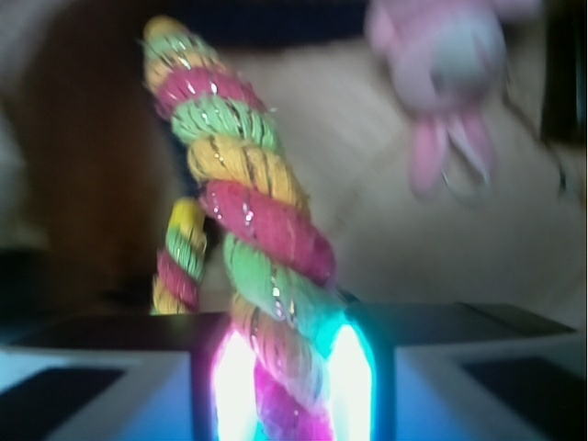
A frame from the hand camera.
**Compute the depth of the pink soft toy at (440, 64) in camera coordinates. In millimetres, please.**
Approximately 96 mm.

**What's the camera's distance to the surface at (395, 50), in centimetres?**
Approximately 10.7 cm.

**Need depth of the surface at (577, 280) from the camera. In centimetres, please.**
Approximately 11.4 cm.

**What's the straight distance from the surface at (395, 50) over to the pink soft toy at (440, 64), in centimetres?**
Approximately 1.9 cm.

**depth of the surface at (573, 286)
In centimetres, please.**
Approximately 11.5 cm.

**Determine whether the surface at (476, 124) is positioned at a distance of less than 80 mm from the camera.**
No.

